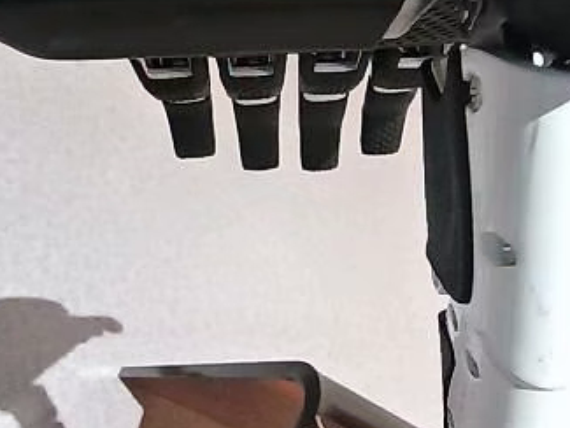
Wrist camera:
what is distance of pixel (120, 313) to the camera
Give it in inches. Depth: 24.1 inches.
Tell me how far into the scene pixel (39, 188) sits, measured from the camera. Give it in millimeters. I'd say 615 millimeters.
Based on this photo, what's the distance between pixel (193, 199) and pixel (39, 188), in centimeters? 18.7 centimeters
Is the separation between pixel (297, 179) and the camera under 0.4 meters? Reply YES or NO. NO.
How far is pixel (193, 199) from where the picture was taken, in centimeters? Maybe 72.5 centimeters.
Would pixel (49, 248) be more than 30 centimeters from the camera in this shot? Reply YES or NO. YES.
